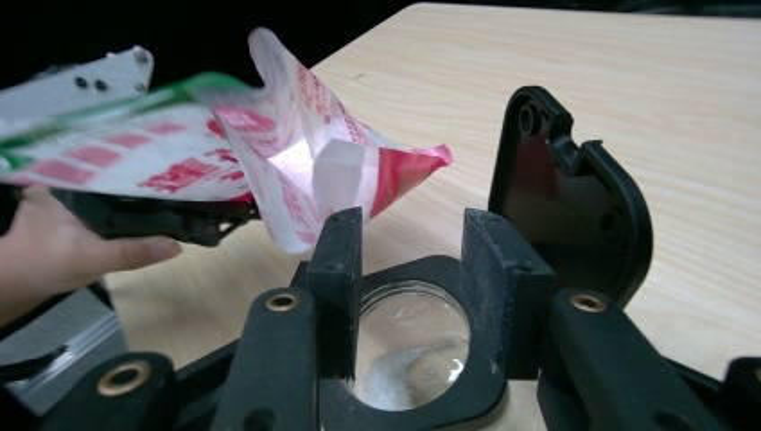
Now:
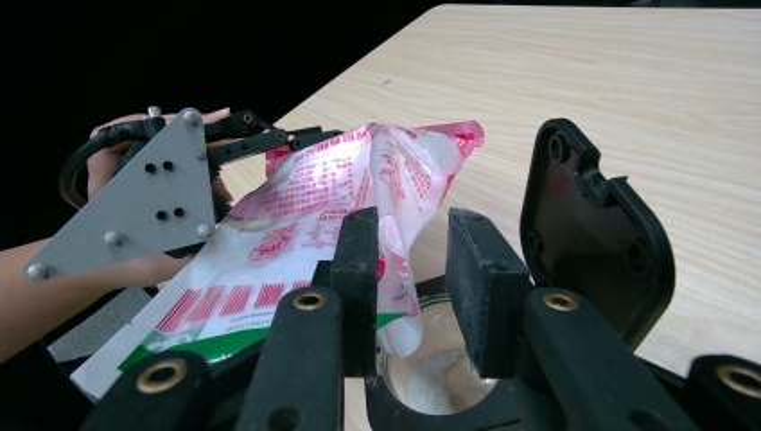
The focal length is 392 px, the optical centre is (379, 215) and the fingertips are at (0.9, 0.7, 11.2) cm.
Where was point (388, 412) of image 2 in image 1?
[341, 408]
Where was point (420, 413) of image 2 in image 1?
[378, 410]
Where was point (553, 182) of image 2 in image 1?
[523, 158]
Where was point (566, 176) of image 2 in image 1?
[536, 149]
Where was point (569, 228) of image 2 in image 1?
[539, 206]
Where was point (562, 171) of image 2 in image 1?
[532, 144]
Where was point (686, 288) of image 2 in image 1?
[651, 282]
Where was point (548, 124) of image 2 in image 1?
[518, 93]
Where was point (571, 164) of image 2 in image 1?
[542, 133]
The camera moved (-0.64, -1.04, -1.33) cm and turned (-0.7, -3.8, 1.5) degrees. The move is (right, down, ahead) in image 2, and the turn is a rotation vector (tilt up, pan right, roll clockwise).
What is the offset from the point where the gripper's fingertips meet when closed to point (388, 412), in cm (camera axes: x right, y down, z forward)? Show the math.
In image 1: (341, 408)
Lens distortion: small
Without the rotation = (341, 408) rotated by (0.7, 3.8, -1.5) degrees = (372, 402)
Shift in x = 372 - 388 = -16 px
Pixels from centre = 372 - 379 = -7 px
Depth = (focal length * move right - pixels from centre * move ahead) / shift = (392 * (-0.64) - (-7) * (-1.33)) / (-16) = (-250.88 - 9.31) / (-16) = -260.19 / (-16) = 16.3 cm
Right of the camera = (x - centre x) * depth / focal length = (388 - 379) * 16.3 / 392 = 0.4 cm
Down from the camera = (y - centre y) * depth / focal length = (412 - 215) * 16.3 / 392 = 8.2 cm
From the fingertips = (right, down, depth) - fingertips = (0.4, 8.2, 16.3) - (0.9, 0.7, 11.2) = (-0.5, 7.5, 5.1) cm
Between the fingers? no
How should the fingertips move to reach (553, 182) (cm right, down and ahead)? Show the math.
In image 1: (523, 158)
Lens distortion: small
Without the rotation = (523, 158) rotated by (0.7, 3.8, -1.5) degrees = (552, 147)
Shift in y = 147 - 182 = -35 px
Pixels from centre = 147 - 215 = -68 px
Depth = (focal length * move down - pixels from centre * move ahead) / shift = (392 * (-1.04) - (-68) * (-1.33)) / (-35) = (-407.68 - 90.44) / (-35) = -498.12 / (-35) = 14.2 cm
Right of the camera = (x - centre x) * depth / focal length = (553 - 379) * 14.2 / 392 = 6.3 cm
Down from the camera = (y - centre y) * depth / focal length = (182 - 215) * 14.2 / 392 = -1.2 cm
From the fingertips = (right, down, depth) - fingertips = (6.3, -1.2, 14.2) - (0.9, 0.7, 11.2) = (5.4, -1.9, 3.0) cm
Between the fingers? no
